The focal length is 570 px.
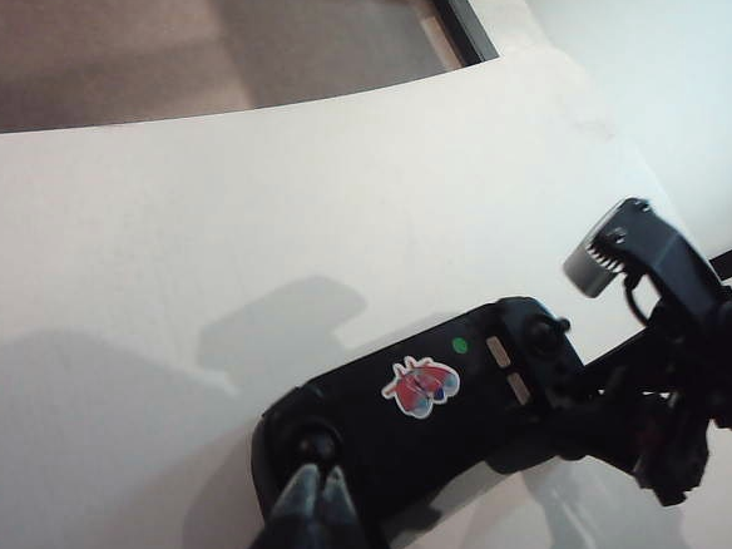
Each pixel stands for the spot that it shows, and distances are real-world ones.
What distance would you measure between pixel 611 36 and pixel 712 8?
0.23 metres

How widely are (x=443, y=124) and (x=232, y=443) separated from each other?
30.7 centimetres

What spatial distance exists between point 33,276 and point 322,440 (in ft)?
0.56

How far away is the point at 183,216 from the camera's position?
0.35 m

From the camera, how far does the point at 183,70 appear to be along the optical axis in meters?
1.32

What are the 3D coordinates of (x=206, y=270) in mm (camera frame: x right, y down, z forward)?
(-94, -3, 338)

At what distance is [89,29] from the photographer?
1270 mm

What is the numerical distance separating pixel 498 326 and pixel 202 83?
1.18 m

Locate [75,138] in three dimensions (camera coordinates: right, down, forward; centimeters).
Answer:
(-16.9, -8.0, 33.6)

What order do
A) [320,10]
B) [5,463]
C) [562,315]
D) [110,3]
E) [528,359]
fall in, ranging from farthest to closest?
[320,10], [110,3], [562,315], [528,359], [5,463]

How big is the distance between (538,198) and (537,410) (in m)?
0.21

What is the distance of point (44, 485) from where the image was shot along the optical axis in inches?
10.36

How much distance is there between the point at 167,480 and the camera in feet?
0.93

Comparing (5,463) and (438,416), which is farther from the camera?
(438,416)

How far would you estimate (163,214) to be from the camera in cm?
34.0

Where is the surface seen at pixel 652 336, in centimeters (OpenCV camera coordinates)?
(15.3, 3.3, 30.4)

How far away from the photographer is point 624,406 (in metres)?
0.32

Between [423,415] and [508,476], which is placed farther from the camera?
[508,476]

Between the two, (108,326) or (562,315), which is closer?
(108,326)

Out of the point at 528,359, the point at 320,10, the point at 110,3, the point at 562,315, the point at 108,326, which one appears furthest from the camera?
the point at 320,10

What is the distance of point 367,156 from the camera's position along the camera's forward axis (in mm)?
427

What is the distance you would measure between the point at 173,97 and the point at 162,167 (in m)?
1.04

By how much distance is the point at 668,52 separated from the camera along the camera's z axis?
1.18m
